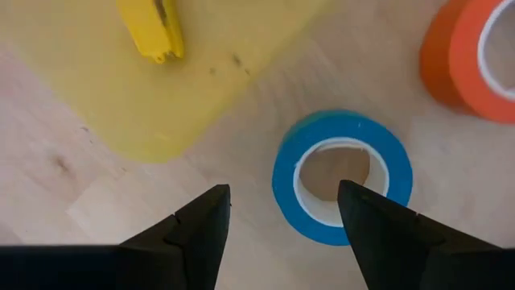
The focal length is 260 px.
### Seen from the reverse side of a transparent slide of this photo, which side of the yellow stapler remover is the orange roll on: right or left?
left

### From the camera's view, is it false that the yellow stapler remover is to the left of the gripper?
no

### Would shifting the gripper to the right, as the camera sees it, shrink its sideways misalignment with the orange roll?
yes

